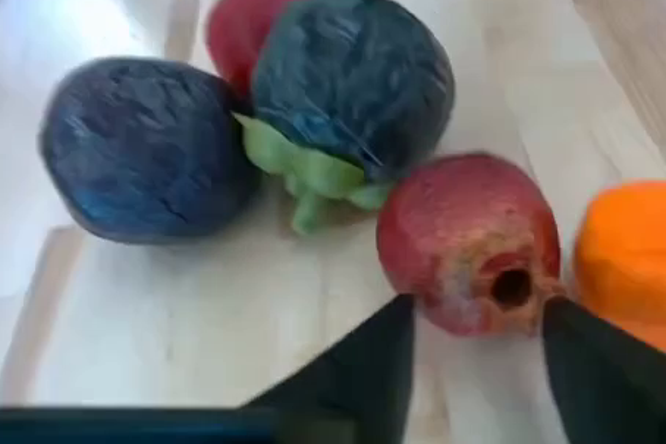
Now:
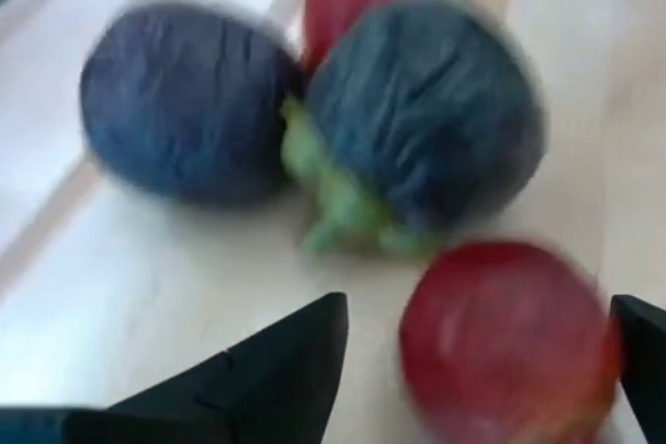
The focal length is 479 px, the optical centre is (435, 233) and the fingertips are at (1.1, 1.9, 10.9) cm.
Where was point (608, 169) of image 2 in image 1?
[507, 85]
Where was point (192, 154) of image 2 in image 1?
[174, 181]
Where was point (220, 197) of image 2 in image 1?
[206, 215]
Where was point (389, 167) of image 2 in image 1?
[346, 130]
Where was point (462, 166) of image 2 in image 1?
[400, 113]
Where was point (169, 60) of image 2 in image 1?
[124, 108]
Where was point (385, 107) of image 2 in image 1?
[327, 85]
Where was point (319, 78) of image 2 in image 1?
[257, 82]
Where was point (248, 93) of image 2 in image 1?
[201, 114]
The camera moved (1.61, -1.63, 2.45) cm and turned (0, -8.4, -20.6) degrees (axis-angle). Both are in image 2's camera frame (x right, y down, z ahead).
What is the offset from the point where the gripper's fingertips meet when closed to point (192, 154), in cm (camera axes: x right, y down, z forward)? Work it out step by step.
Match in image 1: (174, 181)
Lens distortion: small
Without the rotation = (174, 181) rotated by (0, 8.4, 20.6) degrees = (290, 113)
Shift in x = 290 - 192 = 98 px
Pixels from centre = 290 - 435 = -145 px
Depth = (focal length · move right - pixels from centre · move ahead) / shift = (479 · 1.61 - (-145) · 2.45) / 98 = (771.19 - (-355.25)) / 98 = 1126.44 / 98 = 11.5 cm
Right of the camera = (x - centre x) · depth / focal length = (192 - 435) · 11.5 / 479 = -5.8 cm
Down from the camera = (y - centre y) · depth / focal length = (154 - 233) · 11.5 / 479 = -1.9 cm
Offset = (right, down, depth) - fingertips = (-5.8, -1.9, 11.5) - (1.1, 1.9, 10.9) = (-6.9, -3.8, 0.6) cm
If I closed now, would that point be between the fingertips? no
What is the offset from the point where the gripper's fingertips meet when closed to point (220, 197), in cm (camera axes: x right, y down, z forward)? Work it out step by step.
Match in image 1: (206, 215)
Lens distortion: small
Without the rotation = (206, 215) rotated by (0, 8.4, 20.6) degrees = (305, 153)
Shift in x = 305 - 220 = 85 px
Pixels from centre = 305 - 435 = -130 px
Depth = (focal length · move right - pixels from centre · move ahead) / shift = (479 · 1.61 - (-130) · 2.45) / 85 = (771.19 - (-318.5)) / 85 = 1089.69 / 85 = 12.8 cm
Right of the camera = (x - centre x) · depth / focal length = (220 - 435) · 12.8 / 479 = -5.7 cm
Down from the camera = (y - centre y) · depth / focal length = (197 - 233) · 12.8 / 479 = -1.0 cm
Offset = (right, down, depth) - fingertips = (-5.7, -1.0, 12.8) - (1.1, 1.9, 10.9) = (-6.8, -2.9, 1.9) cm
If I closed now, would that point be between the fingertips? no
